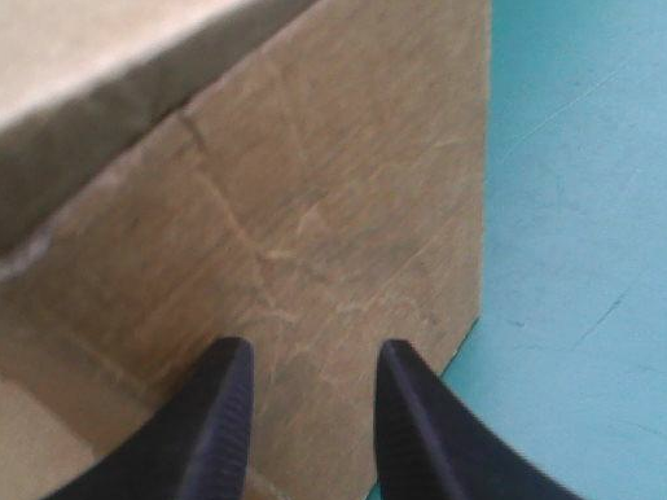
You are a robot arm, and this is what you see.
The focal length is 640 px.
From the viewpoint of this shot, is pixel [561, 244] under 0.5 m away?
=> yep
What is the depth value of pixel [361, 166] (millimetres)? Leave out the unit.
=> 130
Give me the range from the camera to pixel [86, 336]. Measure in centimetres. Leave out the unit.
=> 9.4
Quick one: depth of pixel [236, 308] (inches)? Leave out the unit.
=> 4.7
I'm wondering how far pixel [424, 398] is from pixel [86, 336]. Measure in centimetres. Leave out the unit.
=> 5.1
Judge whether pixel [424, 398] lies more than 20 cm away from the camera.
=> nope
